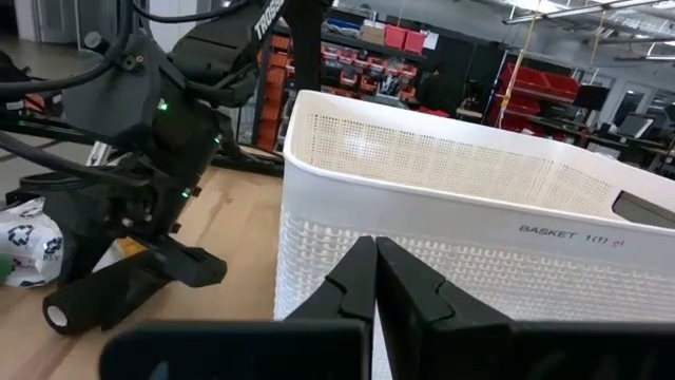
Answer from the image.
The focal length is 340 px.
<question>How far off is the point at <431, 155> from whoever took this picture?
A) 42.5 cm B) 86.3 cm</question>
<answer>A)</answer>
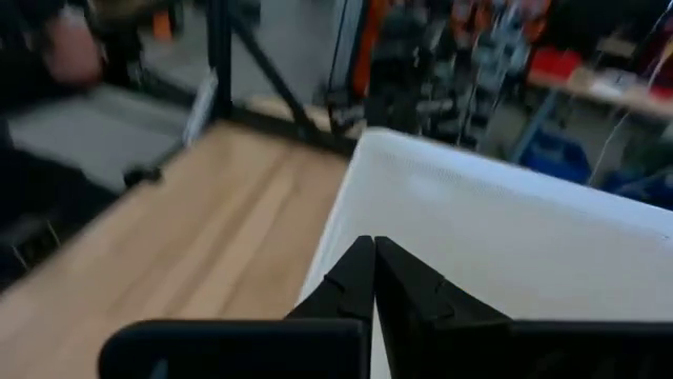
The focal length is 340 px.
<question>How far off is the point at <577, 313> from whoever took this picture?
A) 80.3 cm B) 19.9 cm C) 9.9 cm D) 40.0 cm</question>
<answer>D)</answer>
